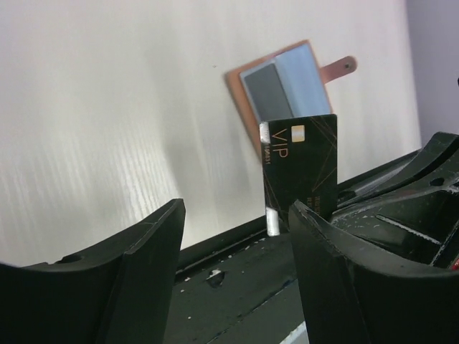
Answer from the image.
Prompt: Which of the gripper's sides, left or right, faces the black card seen at x=301, y=165 from the wrist camera's view?
A. right
B. left
Response: A

Prompt: If a grasp were aimed at the exact centre of this view, on which side of the black card seen at x=301, y=165 would the gripper close, left or right?
A. left
B. right
Response: A

